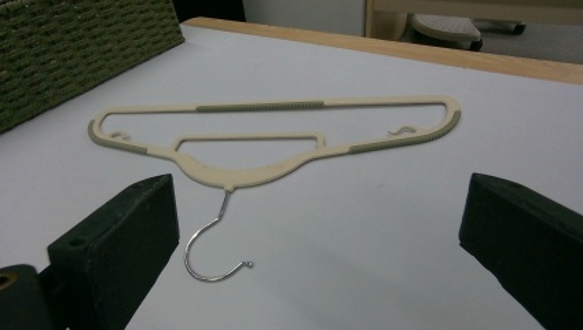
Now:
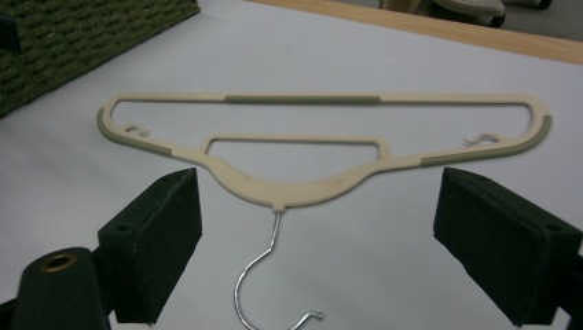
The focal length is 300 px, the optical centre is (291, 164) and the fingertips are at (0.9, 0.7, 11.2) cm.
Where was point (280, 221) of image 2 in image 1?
[229, 198]
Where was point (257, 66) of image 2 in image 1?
[227, 83]
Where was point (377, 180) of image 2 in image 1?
[314, 165]
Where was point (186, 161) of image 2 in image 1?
[158, 157]
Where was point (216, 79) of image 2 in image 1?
[191, 94]
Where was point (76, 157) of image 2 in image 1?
[67, 158]
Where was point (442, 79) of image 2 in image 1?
[379, 86]
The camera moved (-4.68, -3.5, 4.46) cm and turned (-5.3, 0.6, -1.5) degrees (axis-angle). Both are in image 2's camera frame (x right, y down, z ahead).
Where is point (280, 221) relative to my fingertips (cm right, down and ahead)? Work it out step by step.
In image 1: (229, 198)
Lens distortion: small
With the camera's turn undone = (229, 198) rotated by (5.3, -0.6, 1.5) degrees = (226, 168)
Shift in x = 226 - 280 = -54 px
Pixels from centre = 226 - 291 = -65 px
Depth = (focal length · move right - pixels from centre · move ahead) / shift = (300 · (-4.68) - (-65) · 4.46) / (-54) = (-1404 - (-289.9)) / (-54) = -1114.1 / (-54) = 20.6 cm
Right of the camera = (x - centre x) · depth / focal length = (280 - 291) · 20.6 / 300 = -0.8 cm
Down from the camera = (y - centre y) · depth / focal length = (221 - 164) · 20.6 / 300 = 3.9 cm
From the fingertips = (right, down, depth) - fingertips = (-0.8, 3.9, 20.6) - (0.9, 0.7, 11.2) = (-1.7, 3.2, 9.4) cm
Between the fingers? no
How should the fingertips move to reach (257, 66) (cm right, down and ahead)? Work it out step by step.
In image 1: (227, 83)
Lens distortion: small
With the camera's turn undone = (227, 83) rotated by (5.3, -0.6, 1.5) degrees = (224, 50)
Shift in x = 224 - 257 = -33 px
Pixels from centre = 224 - 291 = -67 px
Depth = (focal length · move right - pixels from centre · move ahead) / shift = (300 · (-4.68) - (-67) · 4.46) / (-33) = (-1404 - (-298.82)) / (-33) = -1105.18 / (-33) = 33.5 cm
Right of the camera = (x - centre x) · depth / focal length = (257 - 291) · 33.5 / 300 = -3.8 cm
Down from the camera = (y - centre y) · depth / focal length = (66 - 164) · 33.5 / 300 = -10.9 cm
From the fingertips = (right, down, depth) - fingertips = (-3.8, -10.9, 33.5) - (0.9, 0.7, 11.2) = (-4.7, -11.6, 22.3) cm
Between the fingers? no
